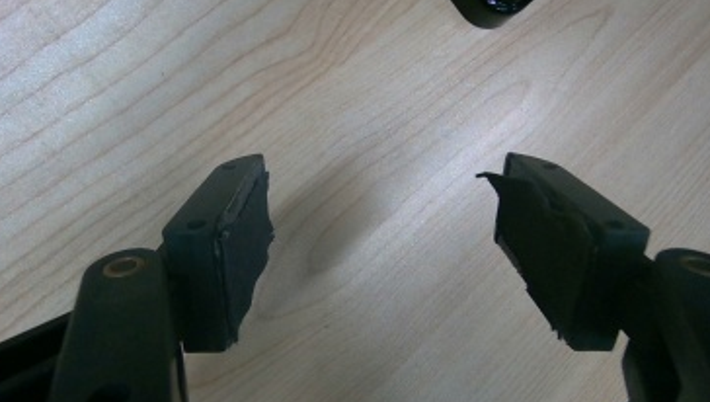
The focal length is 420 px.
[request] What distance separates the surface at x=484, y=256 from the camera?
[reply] 15.3 cm from the camera.
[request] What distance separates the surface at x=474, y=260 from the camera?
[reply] 15.2 cm from the camera.
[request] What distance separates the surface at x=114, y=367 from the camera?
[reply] 5.3 cm from the camera.
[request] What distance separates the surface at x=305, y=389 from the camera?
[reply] 13.8 cm from the camera.
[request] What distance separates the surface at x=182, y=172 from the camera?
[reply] 12.8 cm from the camera.
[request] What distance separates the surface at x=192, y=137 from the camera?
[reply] 12.8 cm from the camera.
